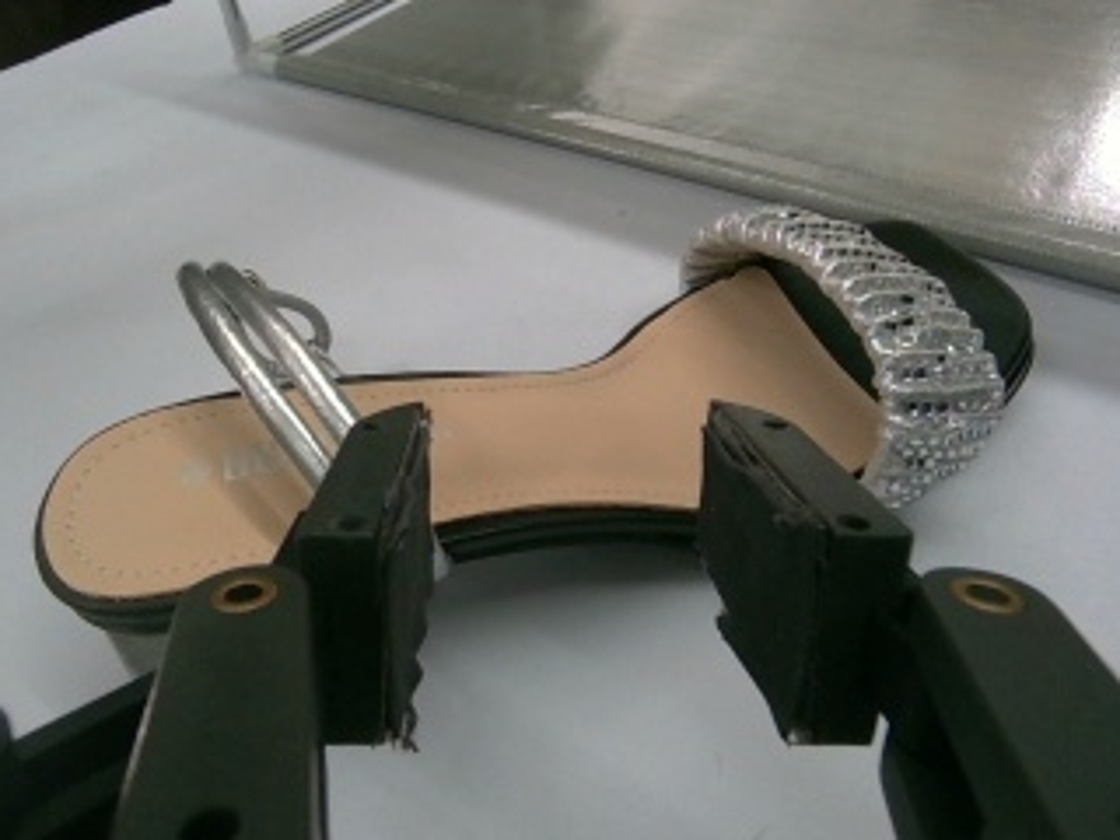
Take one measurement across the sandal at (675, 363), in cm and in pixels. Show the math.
True size ≈ 23.3 cm
Edges: (65, 466), (1024, 305)
Apparent size = sqrt((1024 - 65)^2 + (466 - 305)^2) = 972 px
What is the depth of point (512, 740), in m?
0.158
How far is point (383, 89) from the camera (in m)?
0.371
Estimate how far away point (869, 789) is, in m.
0.144
